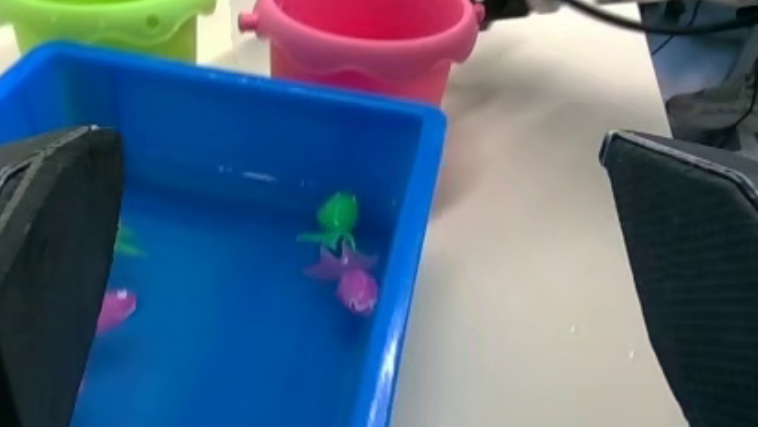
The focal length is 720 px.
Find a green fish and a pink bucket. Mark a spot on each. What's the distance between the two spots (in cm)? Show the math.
Green fish: pixel (339, 209), depth ≈ 33.4 cm
Pink bucket: pixel (328, 39), depth ≈ 34.7 cm
Offset across the image ≈ 8.2 cm
Depth offset = 34.7 - 33.4 = 1.3 cm
Total distance = √(offset across the image² + depth offset²) = √(8.2² + 1.3²) = 8.3 cm
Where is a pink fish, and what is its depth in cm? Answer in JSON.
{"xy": [352, 264], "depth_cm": 32.3}
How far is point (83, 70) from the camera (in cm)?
34.5
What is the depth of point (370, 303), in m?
0.30
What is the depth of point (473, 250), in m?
0.36
